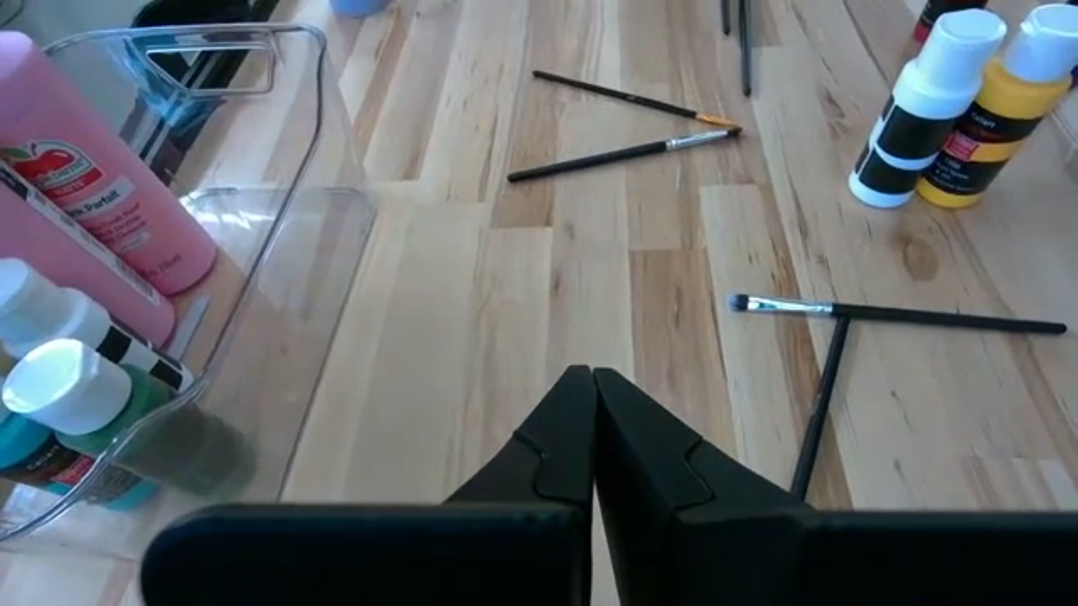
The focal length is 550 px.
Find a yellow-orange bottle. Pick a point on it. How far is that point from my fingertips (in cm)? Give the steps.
Where the fingertips would meet: pixel (593, 403), depth ≈ 11.0 cm
Yellow-orange bottle: pixel (1028, 74), depth ≈ 24.4 cm
Forward = object depth − fingertip depth = 24.4 − 11.0 = 13.4 cm
Right of the fingertips ≈ 20.9 cm
Down from the fingertips ≈ -12.4 cm
Total distance = √(forward² + right² + down²) = √(13.4² + 20.9² + (-12.4)²) = 27.8 cm
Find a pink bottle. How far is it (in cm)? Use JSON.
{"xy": [61, 148], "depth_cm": 24.2}
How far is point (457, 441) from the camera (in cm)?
25.9
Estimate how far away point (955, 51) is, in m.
0.24
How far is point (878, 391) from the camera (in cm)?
25.2
